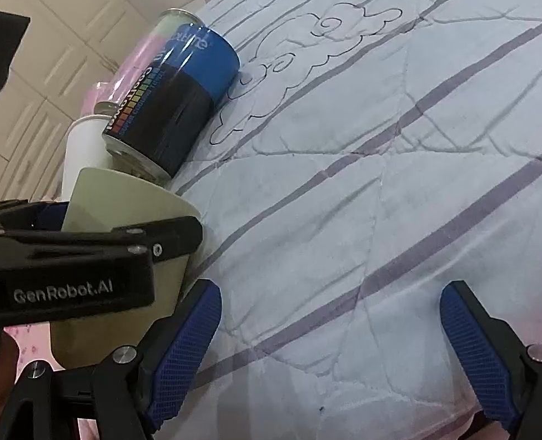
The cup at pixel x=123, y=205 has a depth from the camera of 6.1 in.
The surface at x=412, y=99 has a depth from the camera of 5.8 in.
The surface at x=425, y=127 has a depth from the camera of 5.4 in.
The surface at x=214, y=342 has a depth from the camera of 6.1 in.
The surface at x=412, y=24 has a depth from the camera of 6.7 in.
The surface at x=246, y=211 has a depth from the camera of 7.1 in.
